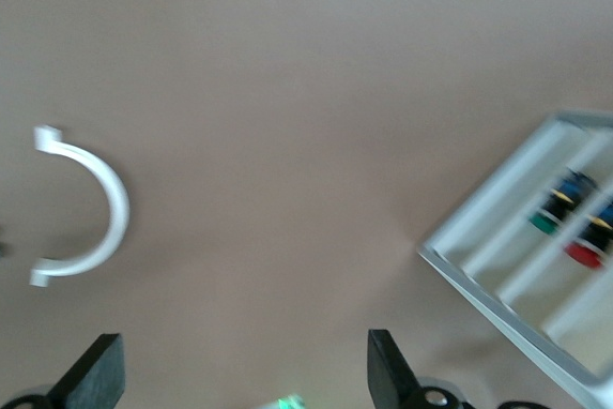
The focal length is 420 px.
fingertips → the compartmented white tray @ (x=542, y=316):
40 centimetres
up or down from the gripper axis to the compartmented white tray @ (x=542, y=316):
down
